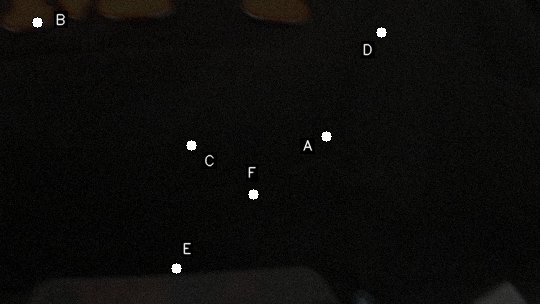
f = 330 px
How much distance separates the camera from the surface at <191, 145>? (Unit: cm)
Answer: 72.3 centimetres
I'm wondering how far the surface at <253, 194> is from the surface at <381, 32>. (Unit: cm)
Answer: 61.4 centimetres
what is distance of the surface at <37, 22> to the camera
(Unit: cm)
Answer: 49.9 centimetres
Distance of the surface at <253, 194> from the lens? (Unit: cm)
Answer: 83.0 centimetres
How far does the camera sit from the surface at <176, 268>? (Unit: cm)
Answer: 85.6 centimetres
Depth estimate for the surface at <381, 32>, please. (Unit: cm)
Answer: 78.5 centimetres
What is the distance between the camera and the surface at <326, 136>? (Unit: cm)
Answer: 83.6 centimetres
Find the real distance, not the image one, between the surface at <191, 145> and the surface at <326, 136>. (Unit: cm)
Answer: 34.8 centimetres
